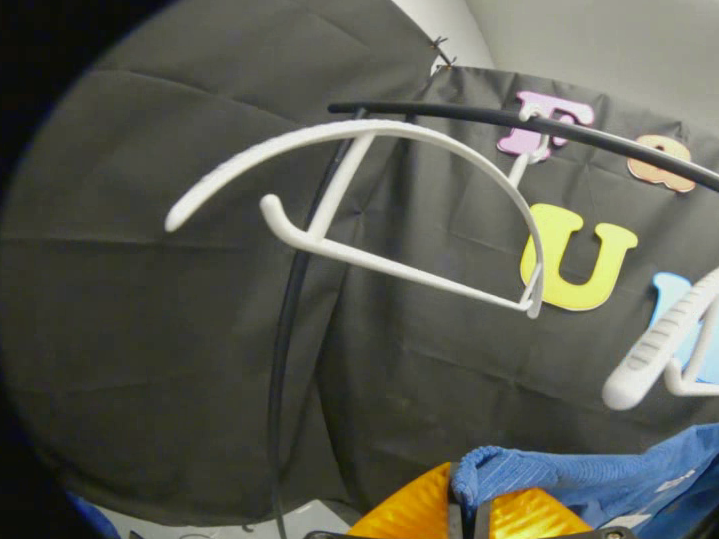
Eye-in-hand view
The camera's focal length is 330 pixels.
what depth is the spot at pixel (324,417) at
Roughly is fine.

1.04 m

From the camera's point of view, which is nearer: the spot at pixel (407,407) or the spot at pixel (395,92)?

The spot at pixel (407,407)

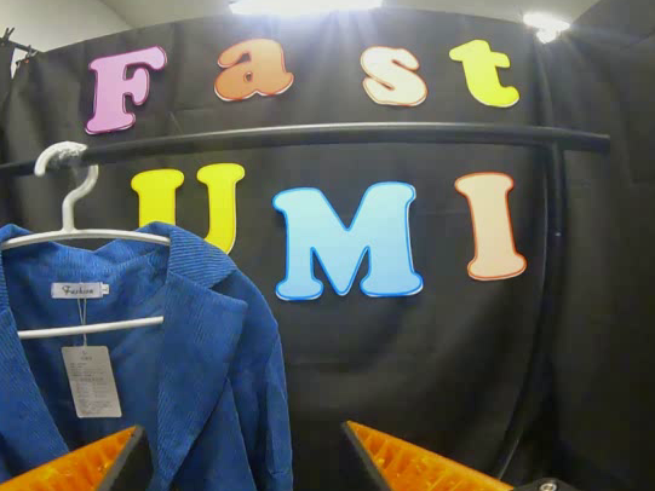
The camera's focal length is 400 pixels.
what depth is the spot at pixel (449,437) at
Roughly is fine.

0.90 m

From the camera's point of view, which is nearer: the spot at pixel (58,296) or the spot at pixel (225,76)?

The spot at pixel (58,296)

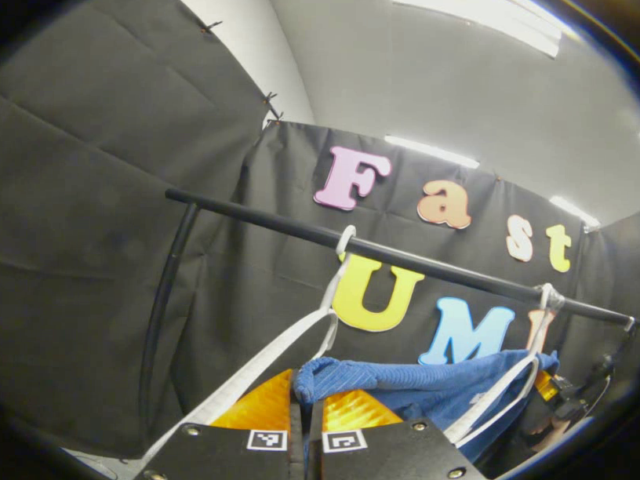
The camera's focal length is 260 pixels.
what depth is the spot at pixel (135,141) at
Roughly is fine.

0.56 m

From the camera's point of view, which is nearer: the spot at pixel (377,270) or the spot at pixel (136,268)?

The spot at pixel (136,268)

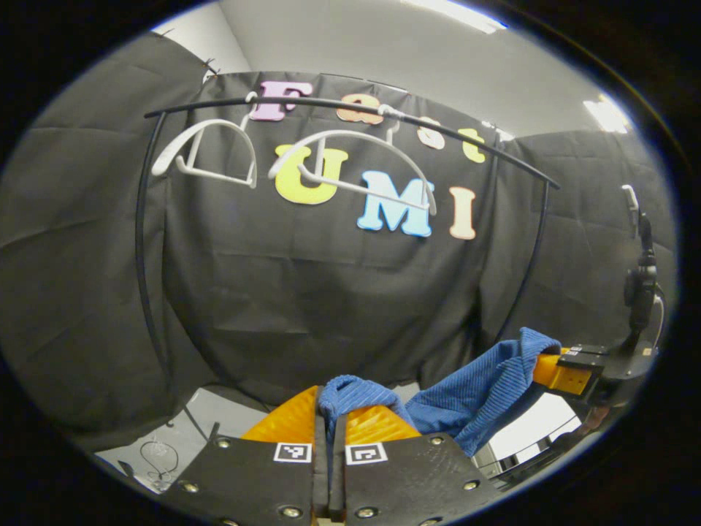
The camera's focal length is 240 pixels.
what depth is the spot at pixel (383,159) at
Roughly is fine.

1.05 m

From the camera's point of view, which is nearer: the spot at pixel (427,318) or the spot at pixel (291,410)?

The spot at pixel (291,410)

